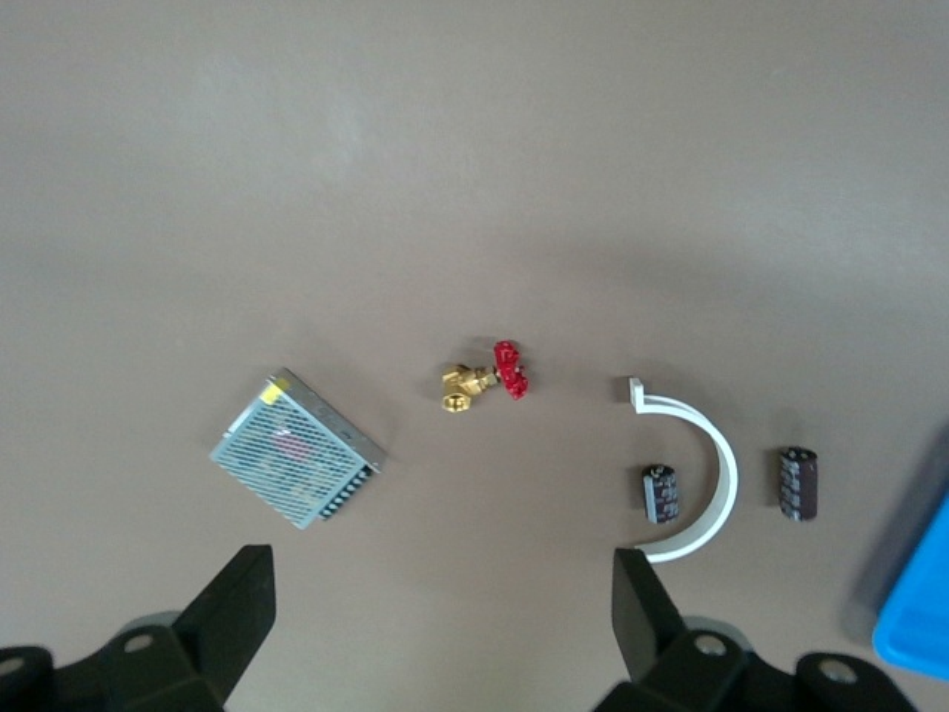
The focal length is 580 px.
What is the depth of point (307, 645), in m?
0.620
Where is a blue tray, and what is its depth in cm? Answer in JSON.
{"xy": [911, 637], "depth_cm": 57.6}
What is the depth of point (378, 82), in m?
0.464
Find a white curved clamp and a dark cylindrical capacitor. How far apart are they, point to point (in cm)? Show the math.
White curved clamp: pixel (697, 534), depth ≈ 54.3 cm
Dark cylindrical capacitor: pixel (798, 463), depth ≈ 51.1 cm
Difference in the image plane ≈ 10.7 cm
Depth difference = 54.3 − 51.1 = 3.2 cm
Straight-line distance = √(difference in the image plane² + depth difference²) = √(10.7² + 3.2²) = 11.2 cm
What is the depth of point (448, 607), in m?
0.598
